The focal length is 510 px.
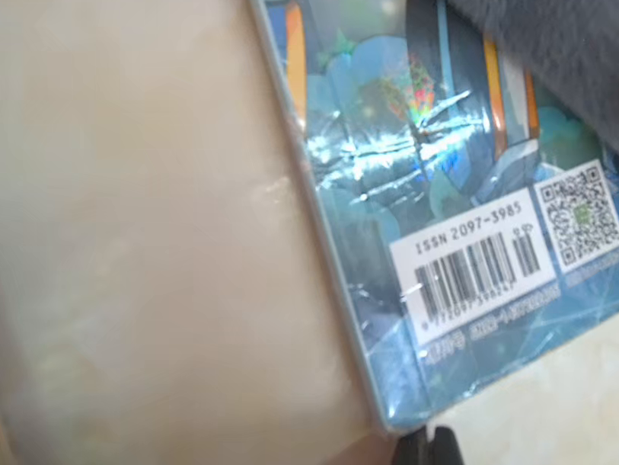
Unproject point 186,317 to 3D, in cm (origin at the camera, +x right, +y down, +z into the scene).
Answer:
(-1.9, 1.2, 9.5)

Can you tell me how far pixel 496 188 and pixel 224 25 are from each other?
0.06 metres

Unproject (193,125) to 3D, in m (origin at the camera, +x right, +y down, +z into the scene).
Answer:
(-0.019, -0.018, 0.094)

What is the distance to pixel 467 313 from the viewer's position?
0.321 feet

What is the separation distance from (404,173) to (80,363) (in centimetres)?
5.9

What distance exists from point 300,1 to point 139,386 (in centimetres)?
6.6

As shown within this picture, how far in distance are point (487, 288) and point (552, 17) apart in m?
0.05

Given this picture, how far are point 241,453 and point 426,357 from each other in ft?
0.11

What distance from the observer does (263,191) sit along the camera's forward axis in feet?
0.32

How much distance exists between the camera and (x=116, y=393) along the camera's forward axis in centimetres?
9.4

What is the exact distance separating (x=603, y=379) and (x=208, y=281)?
0.288 ft

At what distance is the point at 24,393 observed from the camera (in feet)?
0.30

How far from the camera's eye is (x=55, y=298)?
0.09m

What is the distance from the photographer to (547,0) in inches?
3.36

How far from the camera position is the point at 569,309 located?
102 millimetres

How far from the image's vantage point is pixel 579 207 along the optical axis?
0.10 metres

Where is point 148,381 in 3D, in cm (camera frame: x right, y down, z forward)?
(-2.4, 2.1, 9.4)

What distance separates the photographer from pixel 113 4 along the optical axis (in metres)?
0.09
